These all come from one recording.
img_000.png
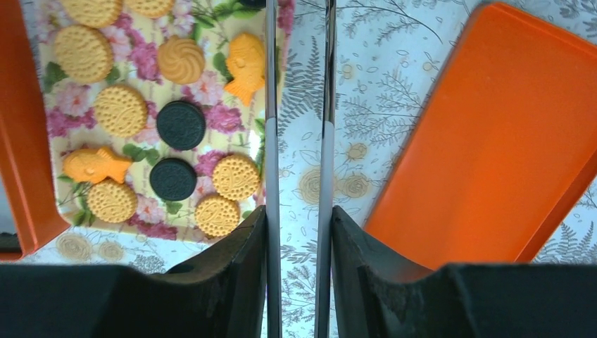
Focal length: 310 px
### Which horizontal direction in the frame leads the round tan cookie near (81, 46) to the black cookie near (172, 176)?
Right

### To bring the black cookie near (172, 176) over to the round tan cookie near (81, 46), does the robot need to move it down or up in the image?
Up

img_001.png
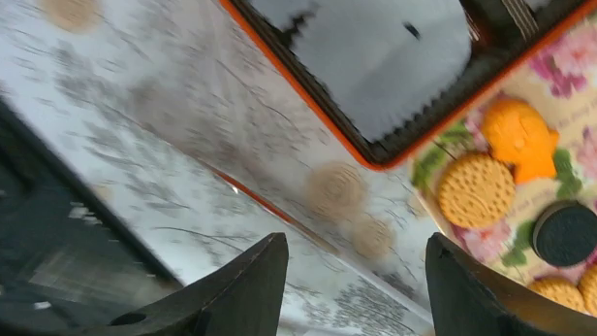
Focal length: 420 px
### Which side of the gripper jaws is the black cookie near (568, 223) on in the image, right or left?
Right

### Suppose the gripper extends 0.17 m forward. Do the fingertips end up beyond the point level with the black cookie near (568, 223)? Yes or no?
Yes

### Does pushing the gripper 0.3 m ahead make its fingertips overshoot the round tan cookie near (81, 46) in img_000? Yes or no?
Yes

